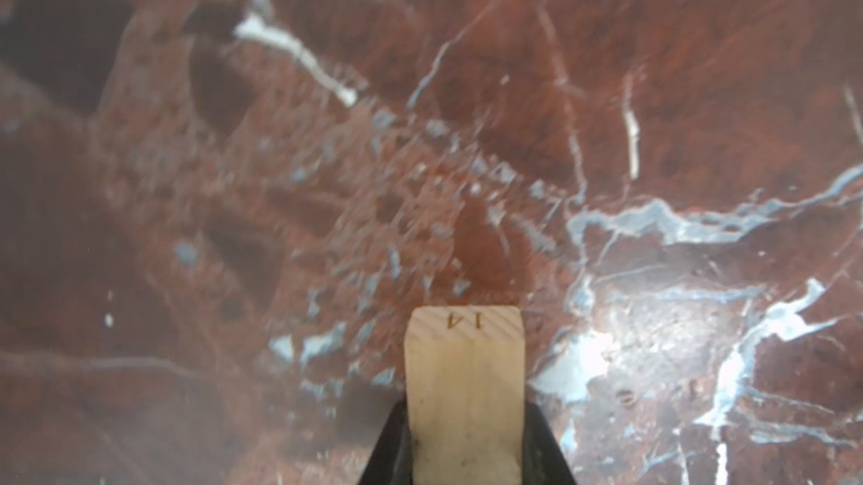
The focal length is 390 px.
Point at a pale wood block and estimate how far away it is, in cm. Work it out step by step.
Pixel: (462, 343)
Edges: (410, 429), (523, 429)
Size in the image = 523 − 410 = 113 px
True size ≈ 2.4 cm
Depth = focal length × true size / size in the image = 390 × 2.4 / 113 = 8.3 cm
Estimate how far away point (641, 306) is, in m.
0.092
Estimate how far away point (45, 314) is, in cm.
9.4
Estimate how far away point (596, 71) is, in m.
0.081
